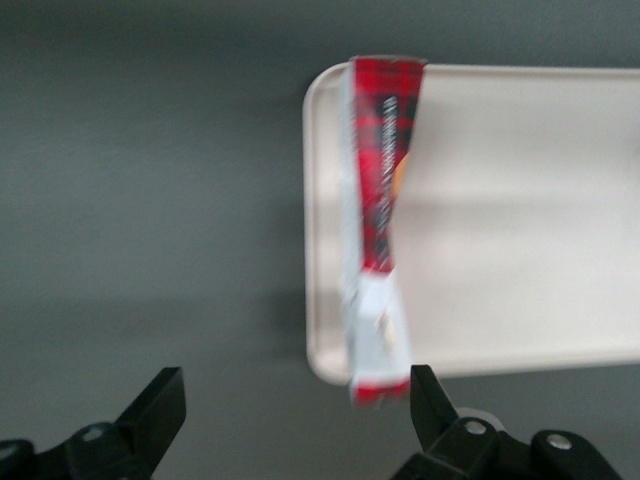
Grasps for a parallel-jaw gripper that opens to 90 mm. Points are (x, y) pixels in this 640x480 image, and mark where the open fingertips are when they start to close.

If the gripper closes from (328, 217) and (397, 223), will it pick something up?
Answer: Yes

